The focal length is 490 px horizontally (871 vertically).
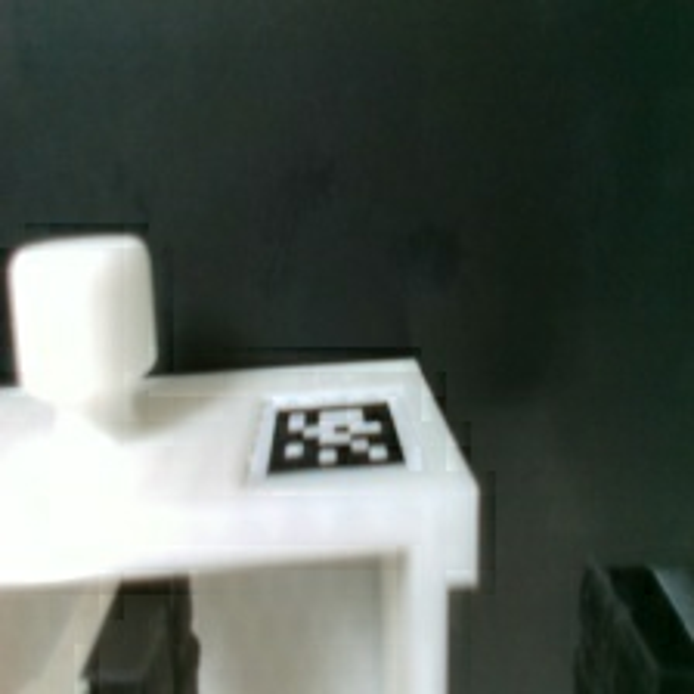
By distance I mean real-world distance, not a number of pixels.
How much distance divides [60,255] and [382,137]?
59 millimetres

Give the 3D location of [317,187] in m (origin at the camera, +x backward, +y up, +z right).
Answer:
(-0.101, 0.018, -0.007)

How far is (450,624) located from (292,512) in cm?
6.7

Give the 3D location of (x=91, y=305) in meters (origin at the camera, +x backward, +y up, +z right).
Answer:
(-0.073, 0.003, -0.039)

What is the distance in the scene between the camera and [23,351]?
2.88 inches

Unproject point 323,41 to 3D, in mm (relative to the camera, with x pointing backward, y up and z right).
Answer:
(-97, 33, -6)

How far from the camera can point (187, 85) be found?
0.10m

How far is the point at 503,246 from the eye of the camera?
105 mm

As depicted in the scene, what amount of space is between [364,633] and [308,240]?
5.4cm

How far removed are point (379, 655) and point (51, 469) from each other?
0.07m

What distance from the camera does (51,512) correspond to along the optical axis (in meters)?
0.07

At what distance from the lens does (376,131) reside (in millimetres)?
100

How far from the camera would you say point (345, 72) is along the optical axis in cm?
9.8

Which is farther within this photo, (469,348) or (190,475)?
(469,348)

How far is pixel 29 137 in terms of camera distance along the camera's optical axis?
0.10m

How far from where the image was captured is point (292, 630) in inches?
4.49

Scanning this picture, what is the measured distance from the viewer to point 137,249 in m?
0.08

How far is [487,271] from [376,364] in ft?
0.09

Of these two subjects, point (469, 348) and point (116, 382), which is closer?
point (116, 382)

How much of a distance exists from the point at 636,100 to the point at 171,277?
0.10 metres

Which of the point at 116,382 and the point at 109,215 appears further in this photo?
the point at 109,215
